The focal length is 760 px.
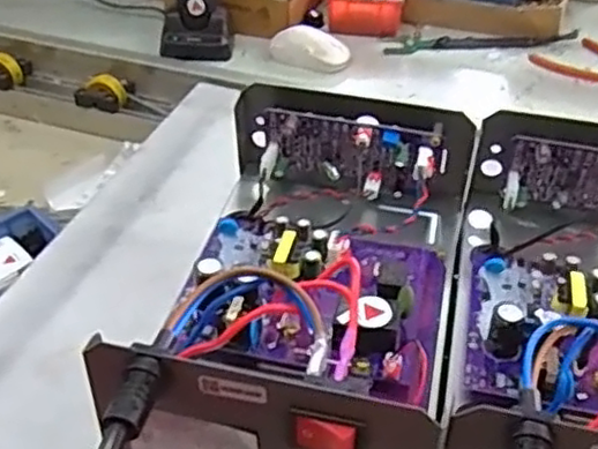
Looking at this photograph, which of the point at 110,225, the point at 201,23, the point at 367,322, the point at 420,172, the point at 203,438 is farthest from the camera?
the point at 201,23

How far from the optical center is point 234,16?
923 mm

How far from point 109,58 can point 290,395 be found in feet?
2.27

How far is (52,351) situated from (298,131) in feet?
0.82

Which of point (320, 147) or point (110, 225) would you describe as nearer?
point (320, 147)

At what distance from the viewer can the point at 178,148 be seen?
0.77m

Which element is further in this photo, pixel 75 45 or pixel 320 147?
pixel 75 45

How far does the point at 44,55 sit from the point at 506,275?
0.70 meters

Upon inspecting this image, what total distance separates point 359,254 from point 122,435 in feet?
0.63

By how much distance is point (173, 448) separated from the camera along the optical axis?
35.0cm

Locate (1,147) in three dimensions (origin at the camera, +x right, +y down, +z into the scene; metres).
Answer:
(-0.347, -0.091, 0.892)

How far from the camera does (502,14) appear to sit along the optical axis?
956 millimetres

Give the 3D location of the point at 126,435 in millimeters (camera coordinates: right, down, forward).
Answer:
(-65, 80, 294)

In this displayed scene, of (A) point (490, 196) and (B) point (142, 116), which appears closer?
(A) point (490, 196)

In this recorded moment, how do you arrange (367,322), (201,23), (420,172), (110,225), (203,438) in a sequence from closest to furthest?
(203,438)
(367,322)
(420,172)
(110,225)
(201,23)

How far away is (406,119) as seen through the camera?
0.47 m

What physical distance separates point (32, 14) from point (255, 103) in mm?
633

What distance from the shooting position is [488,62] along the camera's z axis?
0.92 meters

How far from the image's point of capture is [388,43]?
0.95 m

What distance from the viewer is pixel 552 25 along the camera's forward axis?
946mm

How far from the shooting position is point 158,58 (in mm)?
900

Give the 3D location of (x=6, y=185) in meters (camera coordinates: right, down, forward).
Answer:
(-0.322, -0.044, 0.843)

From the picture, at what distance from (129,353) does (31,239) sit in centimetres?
46.1
